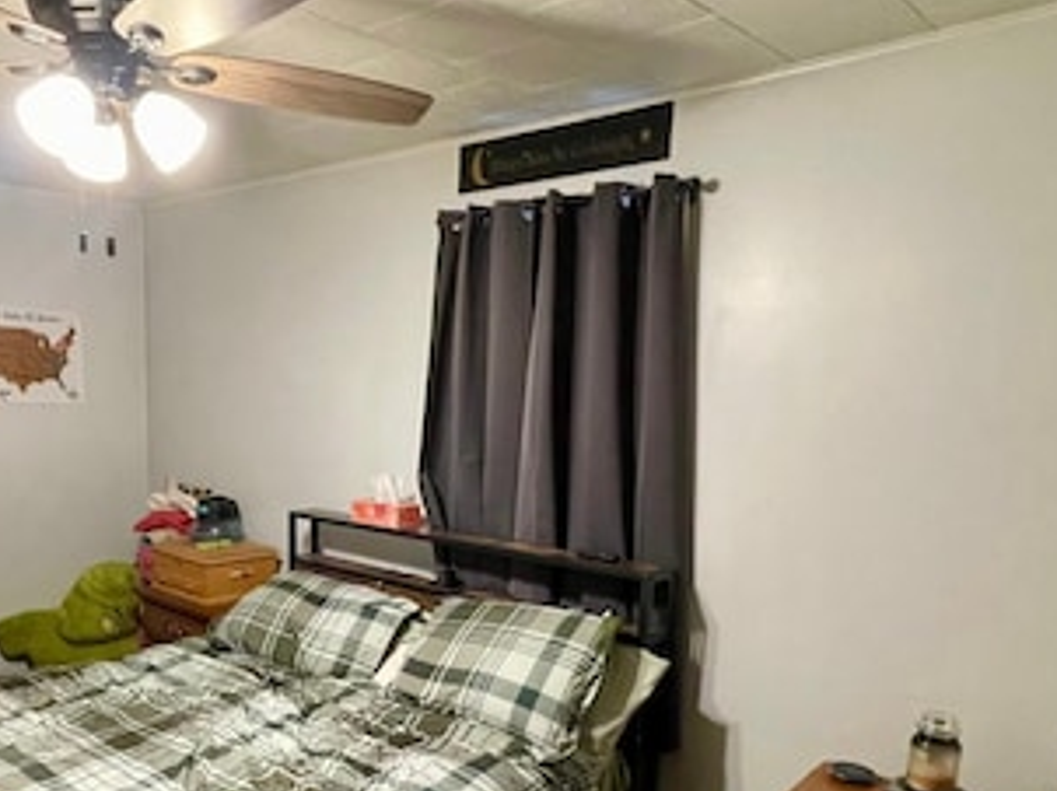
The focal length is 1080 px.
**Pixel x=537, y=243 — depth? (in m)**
Looks like 2.64m.

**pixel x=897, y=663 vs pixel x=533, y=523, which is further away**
The more distant is pixel x=533, y=523.

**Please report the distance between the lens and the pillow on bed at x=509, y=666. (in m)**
2.42m or so.

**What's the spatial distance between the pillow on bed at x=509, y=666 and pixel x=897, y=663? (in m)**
Somewhere around 0.80m.

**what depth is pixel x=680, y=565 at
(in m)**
About 2.52m from the camera.

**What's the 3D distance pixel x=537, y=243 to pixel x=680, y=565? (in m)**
The distance is about 0.86m.

